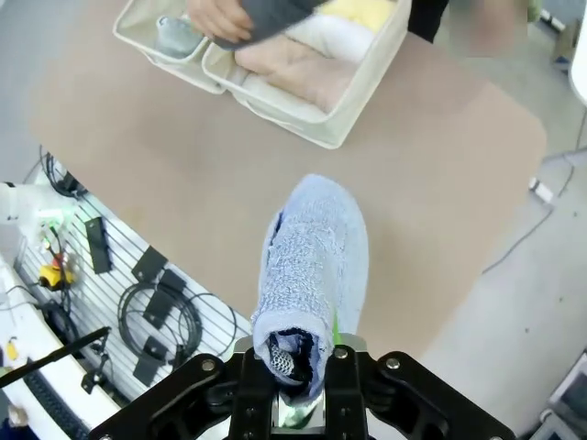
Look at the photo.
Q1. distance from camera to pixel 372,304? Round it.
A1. 54 centimetres or so.

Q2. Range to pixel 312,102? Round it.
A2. Depth: 50 centimetres.

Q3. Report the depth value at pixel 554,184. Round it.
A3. I'd say 124 centimetres.

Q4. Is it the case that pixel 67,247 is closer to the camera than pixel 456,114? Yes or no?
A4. no

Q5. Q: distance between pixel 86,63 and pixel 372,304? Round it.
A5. approx 84 centimetres

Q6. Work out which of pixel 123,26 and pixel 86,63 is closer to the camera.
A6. Pixel 123,26, by the look of it.

